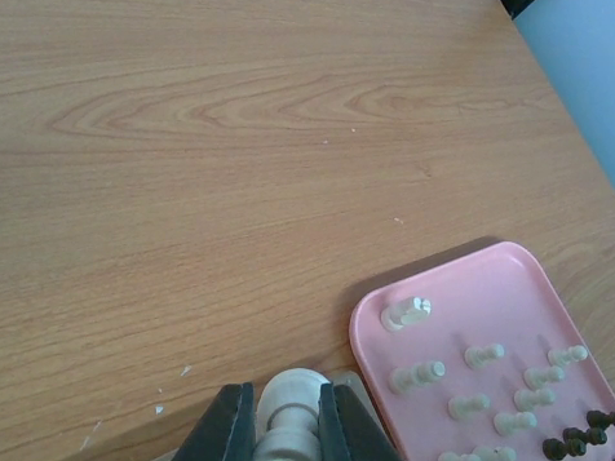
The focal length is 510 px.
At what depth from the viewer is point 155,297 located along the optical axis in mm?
282

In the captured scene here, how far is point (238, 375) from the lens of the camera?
0.29 metres

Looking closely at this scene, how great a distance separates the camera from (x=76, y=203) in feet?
0.93

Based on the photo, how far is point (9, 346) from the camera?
236mm

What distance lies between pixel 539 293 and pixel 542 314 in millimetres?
18

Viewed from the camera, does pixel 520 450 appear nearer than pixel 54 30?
No

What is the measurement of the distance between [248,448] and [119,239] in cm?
24.3

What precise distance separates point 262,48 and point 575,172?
1.279 feet

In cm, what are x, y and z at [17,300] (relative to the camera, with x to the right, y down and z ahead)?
(-14.6, 3.5, 24.6)

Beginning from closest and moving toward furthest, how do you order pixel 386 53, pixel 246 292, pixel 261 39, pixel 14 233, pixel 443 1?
pixel 14 233 < pixel 246 292 < pixel 261 39 < pixel 386 53 < pixel 443 1

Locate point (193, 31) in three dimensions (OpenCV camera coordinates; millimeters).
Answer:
(-88, -153, 386)

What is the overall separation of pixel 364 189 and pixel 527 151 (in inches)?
9.74

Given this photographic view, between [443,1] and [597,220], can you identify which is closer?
[597,220]

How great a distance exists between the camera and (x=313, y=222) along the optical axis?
36.3cm

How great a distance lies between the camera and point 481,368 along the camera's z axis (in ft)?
1.24

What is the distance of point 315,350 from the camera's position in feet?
1.04

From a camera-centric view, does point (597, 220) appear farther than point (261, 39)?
Yes

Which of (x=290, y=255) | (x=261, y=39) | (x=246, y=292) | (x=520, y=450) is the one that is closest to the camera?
(x=246, y=292)

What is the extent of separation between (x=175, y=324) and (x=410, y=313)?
14.9 centimetres

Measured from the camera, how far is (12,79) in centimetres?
29.5

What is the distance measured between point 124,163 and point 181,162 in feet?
0.12

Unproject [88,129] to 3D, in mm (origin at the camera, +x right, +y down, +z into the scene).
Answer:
(-136, -62, 306)

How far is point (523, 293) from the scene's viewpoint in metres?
0.44
